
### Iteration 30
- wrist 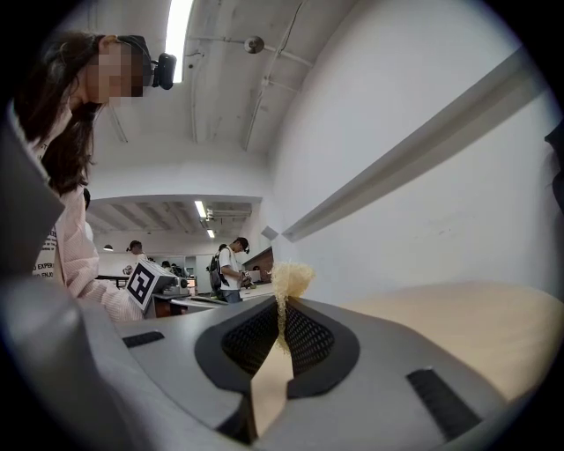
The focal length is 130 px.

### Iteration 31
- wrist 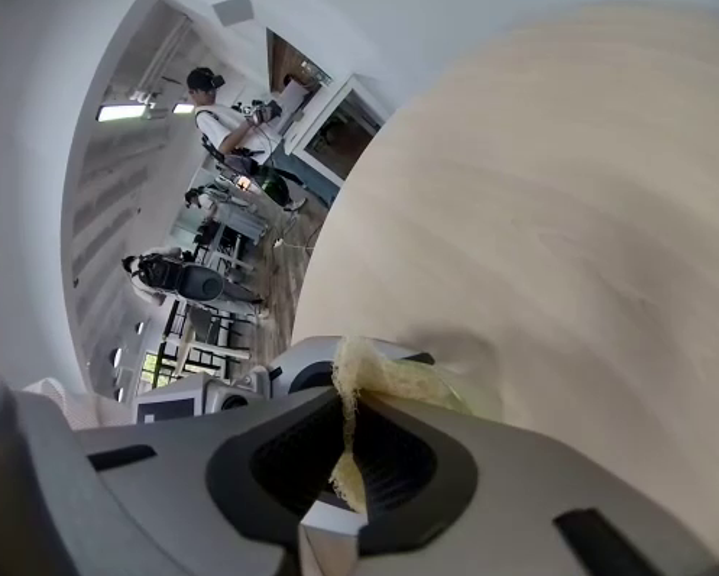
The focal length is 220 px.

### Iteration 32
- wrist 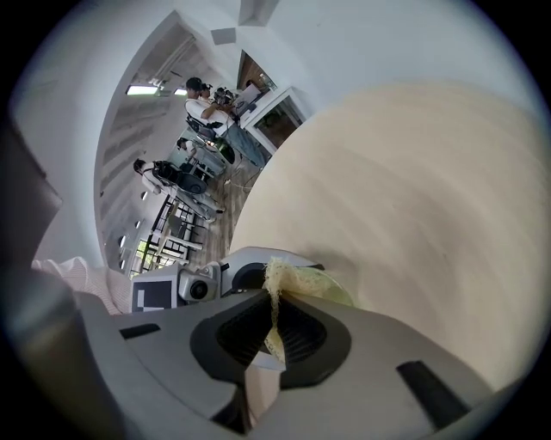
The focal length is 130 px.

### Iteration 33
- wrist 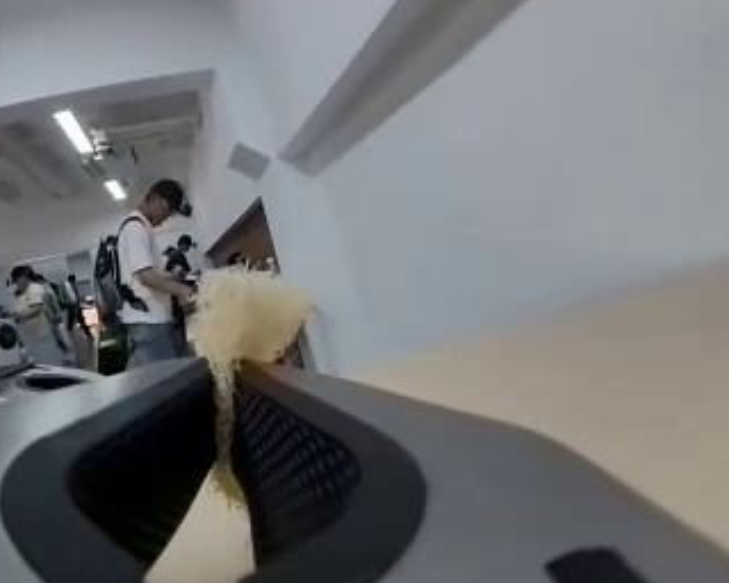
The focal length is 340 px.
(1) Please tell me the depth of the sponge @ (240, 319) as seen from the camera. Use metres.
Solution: 0.11 m
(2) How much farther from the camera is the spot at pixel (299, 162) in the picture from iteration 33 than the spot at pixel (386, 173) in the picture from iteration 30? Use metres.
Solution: 0.93 m
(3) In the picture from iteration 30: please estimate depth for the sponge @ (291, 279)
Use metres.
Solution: 0.10 m
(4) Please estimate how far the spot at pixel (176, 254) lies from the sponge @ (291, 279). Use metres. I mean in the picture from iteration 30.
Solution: 5.47 m
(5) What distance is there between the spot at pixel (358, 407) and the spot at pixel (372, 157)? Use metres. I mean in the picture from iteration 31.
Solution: 0.41 m
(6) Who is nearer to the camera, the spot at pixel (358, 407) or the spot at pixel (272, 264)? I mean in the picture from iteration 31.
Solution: the spot at pixel (358, 407)
